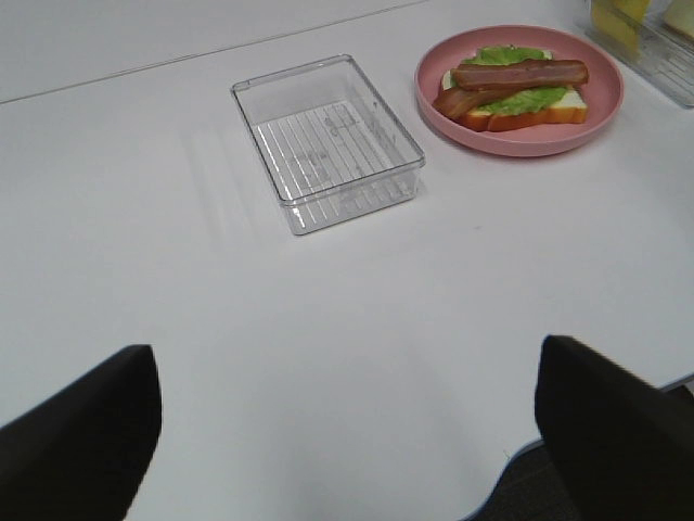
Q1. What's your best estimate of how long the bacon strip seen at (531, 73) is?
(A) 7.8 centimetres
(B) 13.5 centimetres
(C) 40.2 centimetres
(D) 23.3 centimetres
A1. B

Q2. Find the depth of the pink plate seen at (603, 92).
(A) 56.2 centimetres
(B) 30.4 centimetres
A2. A

